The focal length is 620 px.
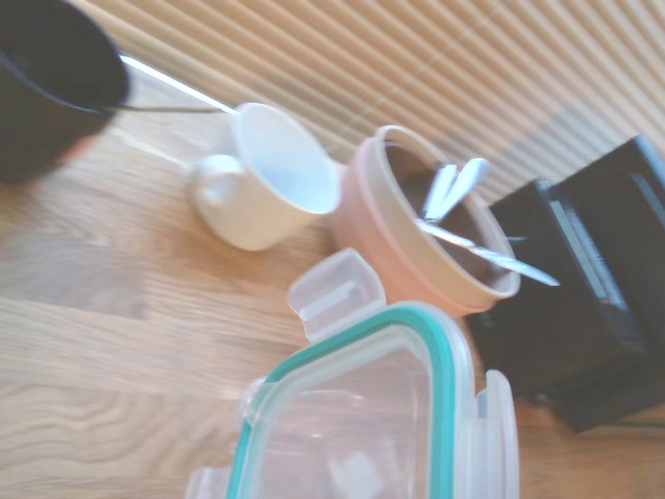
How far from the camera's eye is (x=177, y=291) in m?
0.457

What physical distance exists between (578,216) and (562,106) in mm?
210

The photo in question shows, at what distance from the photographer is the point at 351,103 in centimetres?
75.1

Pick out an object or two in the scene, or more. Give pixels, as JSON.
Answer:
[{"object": "lid", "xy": [364, 417]}]

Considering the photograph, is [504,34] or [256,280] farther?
[504,34]

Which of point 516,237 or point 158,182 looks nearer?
point 158,182

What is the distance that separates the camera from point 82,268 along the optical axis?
409 mm

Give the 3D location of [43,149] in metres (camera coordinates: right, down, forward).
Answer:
(-0.175, -0.061, 0.369)

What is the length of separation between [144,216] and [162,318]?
8.4 centimetres

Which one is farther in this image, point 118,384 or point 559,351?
point 559,351

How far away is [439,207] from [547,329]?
0.175 meters

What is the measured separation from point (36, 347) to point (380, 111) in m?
0.523

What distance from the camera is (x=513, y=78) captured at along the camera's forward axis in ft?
2.570

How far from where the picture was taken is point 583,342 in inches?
24.82

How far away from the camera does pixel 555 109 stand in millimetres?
857

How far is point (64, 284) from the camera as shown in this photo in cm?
39.4

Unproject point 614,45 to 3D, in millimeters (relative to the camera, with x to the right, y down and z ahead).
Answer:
(337, -257, 776)

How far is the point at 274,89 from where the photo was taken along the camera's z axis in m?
0.700
